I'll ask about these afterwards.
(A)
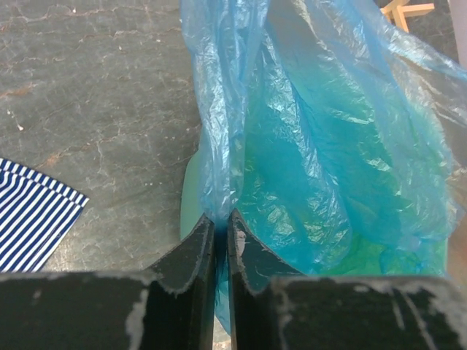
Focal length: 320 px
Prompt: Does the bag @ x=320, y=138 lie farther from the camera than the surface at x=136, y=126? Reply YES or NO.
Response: NO

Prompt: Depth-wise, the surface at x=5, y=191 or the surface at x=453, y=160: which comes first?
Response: The surface at x=453, y=160

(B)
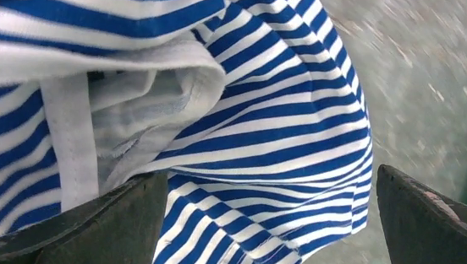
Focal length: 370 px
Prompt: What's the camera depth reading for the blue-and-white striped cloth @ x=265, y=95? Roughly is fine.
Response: 6 inches

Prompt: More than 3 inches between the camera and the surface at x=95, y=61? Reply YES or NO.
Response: YES

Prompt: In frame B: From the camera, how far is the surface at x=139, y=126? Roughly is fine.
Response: 6 inches

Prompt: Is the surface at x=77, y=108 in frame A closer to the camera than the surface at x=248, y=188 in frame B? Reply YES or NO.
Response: NO

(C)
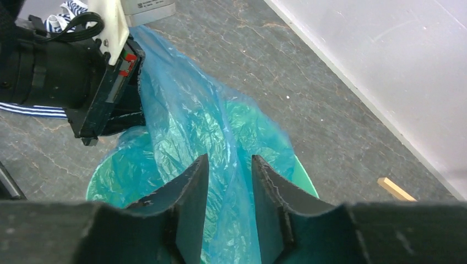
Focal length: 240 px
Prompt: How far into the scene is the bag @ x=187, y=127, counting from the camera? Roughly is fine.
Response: 8 inches

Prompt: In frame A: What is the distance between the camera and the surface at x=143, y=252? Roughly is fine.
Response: 17 inches

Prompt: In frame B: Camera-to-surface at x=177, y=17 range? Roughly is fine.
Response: 5 inches

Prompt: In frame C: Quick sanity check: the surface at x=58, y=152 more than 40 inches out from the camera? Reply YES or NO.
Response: NO

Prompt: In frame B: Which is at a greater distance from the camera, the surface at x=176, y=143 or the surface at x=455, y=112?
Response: The surface at x=455, y=112

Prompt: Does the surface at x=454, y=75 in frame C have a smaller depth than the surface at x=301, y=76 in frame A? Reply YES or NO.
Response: NO

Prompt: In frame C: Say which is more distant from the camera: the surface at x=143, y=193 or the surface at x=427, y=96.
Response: The surface at x=427, y=96

